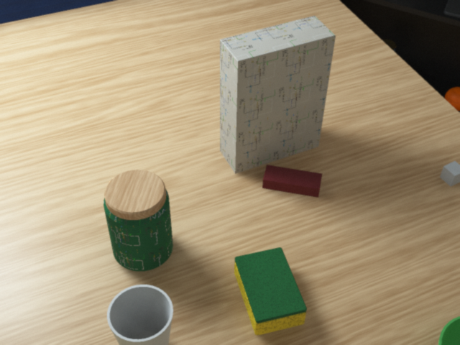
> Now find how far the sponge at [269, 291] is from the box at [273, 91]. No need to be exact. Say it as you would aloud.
Thirty centimetres.
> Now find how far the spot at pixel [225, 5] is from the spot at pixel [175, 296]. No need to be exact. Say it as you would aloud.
Seventy-seven centimetres.
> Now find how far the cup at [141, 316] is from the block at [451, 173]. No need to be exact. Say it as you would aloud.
Fifty-four centimetres.
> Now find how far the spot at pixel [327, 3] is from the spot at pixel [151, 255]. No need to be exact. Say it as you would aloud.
Eighty centimetres.
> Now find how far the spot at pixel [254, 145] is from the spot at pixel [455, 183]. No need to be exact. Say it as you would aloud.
Thirty-three centimetres.
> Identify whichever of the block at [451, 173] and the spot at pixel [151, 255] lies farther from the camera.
The block at [451, 173].
